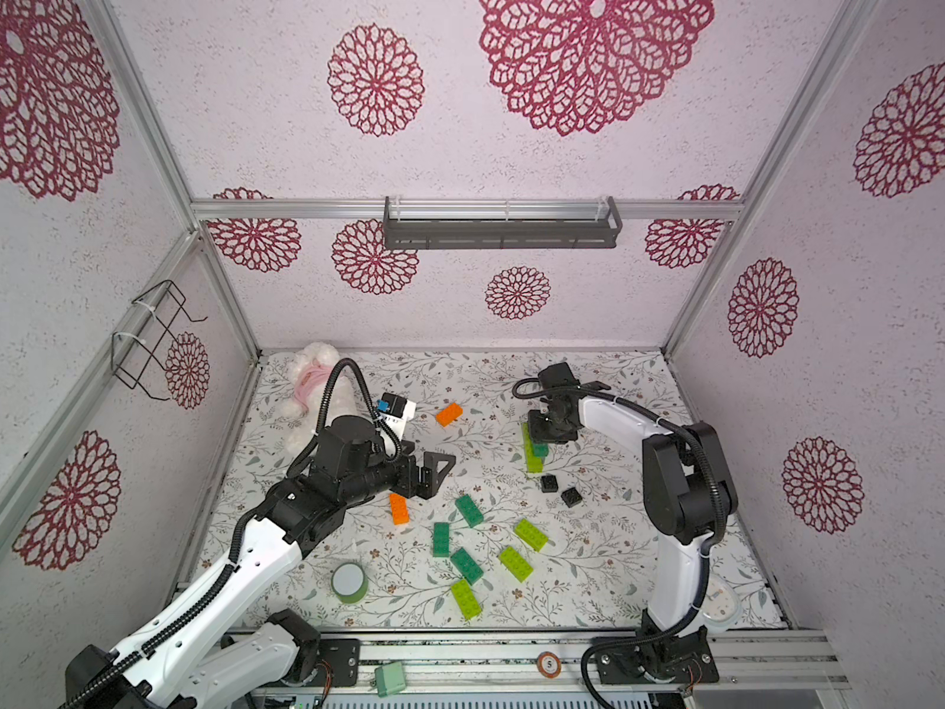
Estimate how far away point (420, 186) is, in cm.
92.4
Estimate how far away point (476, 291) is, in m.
1.141
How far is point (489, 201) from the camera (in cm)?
94.0
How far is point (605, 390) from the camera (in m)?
0.739
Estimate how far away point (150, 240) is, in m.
0.847
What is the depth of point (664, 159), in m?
0.884
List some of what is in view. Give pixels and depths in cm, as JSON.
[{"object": "green connector block", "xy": [391, 673], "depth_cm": 73.2}, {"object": "lime lego brick", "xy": [518, 565], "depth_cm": 84.8}, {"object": "green tape roll", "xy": [349, 580], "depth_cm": 78.9}, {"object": "lime lego brick", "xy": [527, 532], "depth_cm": 89.0}, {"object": "black small lego", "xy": [572, 497], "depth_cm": 93.5}, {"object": "lime lego brick", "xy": [466, 599], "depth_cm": 80.8}]
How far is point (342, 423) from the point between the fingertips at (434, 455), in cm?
21.1
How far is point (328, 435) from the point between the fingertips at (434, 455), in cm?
23.7
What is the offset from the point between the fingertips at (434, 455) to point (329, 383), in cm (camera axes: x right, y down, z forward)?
-12.7, -11.5, -18.8
